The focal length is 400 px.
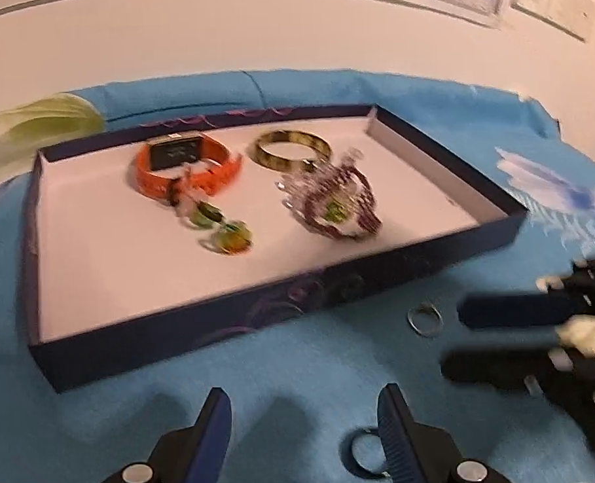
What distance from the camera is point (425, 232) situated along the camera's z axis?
25.9 cm

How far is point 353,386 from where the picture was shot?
0.161m

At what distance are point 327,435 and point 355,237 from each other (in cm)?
12.8

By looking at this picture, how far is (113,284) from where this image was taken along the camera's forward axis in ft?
0.617

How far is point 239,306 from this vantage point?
161 millimetres

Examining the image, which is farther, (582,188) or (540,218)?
(582,188)

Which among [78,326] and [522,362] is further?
[78,326]

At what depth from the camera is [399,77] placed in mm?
445

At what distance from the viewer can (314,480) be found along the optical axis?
0.126m

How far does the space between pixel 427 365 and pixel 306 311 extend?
2.45 inches

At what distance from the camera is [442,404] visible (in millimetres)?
156

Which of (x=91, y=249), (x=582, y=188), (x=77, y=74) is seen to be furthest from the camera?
(x=582, y=188)

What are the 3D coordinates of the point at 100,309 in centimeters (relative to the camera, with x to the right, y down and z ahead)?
(-9.4, 3.0, 17.4)

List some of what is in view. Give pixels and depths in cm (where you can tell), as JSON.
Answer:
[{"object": "gold bangle", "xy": [293, 150]}, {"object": "purple beaded bracelet", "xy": [339, 196]}, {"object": "dark blue tray", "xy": [273, 307], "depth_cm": 17.3}, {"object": "dark ring", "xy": [365, 451]}, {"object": "silver ring", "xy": [425, 322]}, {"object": "orange watch", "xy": [185, 167]}]

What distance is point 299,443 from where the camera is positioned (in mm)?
137

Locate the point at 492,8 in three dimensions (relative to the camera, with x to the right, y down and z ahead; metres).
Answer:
(0.260, -0.329, 0.439)

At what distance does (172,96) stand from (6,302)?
23.7 cm

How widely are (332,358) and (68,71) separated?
1.075 feet
